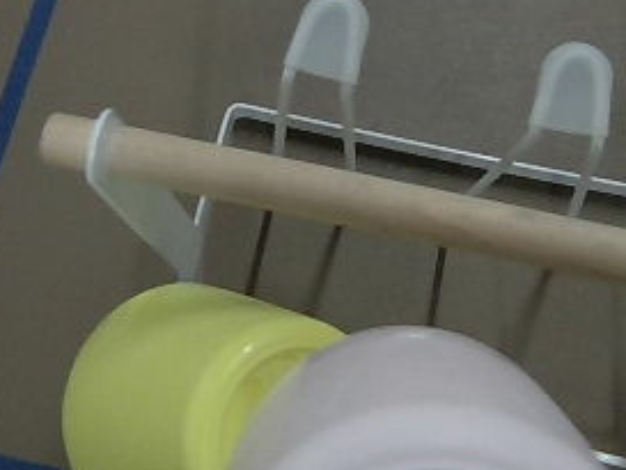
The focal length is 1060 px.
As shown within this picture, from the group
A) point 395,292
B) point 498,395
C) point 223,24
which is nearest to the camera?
point 498,395

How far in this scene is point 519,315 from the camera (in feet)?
1.386

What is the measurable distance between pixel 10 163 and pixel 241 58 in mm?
106

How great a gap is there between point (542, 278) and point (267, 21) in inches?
6.25

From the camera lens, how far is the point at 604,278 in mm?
255

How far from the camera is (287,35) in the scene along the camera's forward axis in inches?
17.79

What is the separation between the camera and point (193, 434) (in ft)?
0.847

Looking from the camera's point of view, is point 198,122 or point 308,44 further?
point 198,122

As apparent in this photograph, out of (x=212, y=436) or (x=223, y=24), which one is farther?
(x=223, y=24)

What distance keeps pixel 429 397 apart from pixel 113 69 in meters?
0.318

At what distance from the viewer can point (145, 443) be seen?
0.272 metres

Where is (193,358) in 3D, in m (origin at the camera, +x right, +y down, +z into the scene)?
(-0.029, 0.030, 0.266)

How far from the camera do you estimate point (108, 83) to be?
45.1 cm

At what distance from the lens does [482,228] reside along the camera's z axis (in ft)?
0.835

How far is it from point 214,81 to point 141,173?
19.5cm

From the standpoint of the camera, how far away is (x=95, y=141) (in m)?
0.256

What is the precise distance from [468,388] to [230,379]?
97mm

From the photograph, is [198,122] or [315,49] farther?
[198,122]

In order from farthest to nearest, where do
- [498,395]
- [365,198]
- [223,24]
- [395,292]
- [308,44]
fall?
1. [223,24]
2. [395,292]
3. [308,44]
4. [365,198]
5. [498,395]

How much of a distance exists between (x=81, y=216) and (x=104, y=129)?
188 millimetres

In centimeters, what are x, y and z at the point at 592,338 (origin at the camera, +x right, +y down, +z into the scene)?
(10.9, 4.0, 42.0)

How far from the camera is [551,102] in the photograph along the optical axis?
279 mm

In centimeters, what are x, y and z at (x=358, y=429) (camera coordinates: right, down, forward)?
(0.7, 2.9, 16.3)
